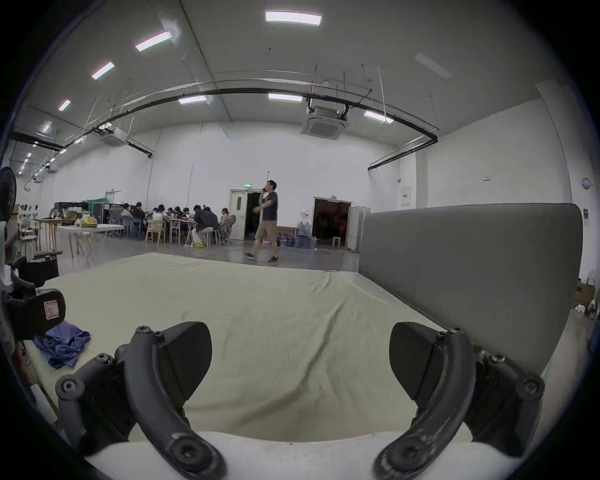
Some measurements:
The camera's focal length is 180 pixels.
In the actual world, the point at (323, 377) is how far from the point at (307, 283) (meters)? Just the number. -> 0.749
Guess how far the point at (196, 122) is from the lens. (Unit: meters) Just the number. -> 6.099
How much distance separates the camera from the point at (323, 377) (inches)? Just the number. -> 13.9
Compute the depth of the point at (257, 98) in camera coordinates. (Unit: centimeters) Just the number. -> 491.7
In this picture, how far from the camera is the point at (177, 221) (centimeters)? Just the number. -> 457.2
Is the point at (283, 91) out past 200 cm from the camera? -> Yes
